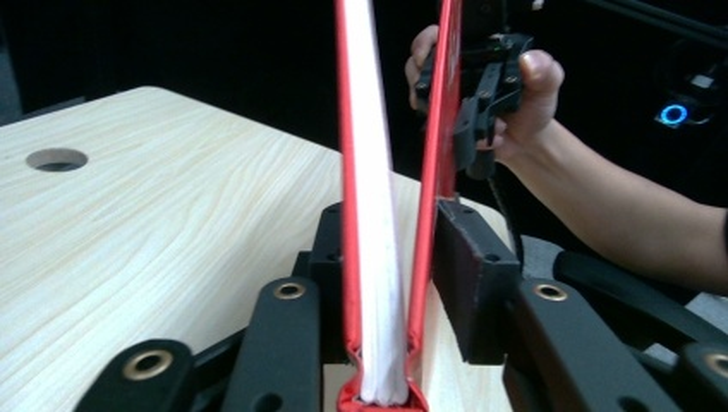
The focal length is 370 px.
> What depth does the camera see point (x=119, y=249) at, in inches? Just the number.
12.3
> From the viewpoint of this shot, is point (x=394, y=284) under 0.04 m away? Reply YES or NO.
NO
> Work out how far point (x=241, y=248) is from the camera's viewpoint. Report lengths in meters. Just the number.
0.357
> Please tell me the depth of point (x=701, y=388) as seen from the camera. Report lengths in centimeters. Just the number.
5.3
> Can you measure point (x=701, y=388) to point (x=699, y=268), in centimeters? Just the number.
47.2
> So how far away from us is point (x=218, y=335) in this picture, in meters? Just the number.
0.275
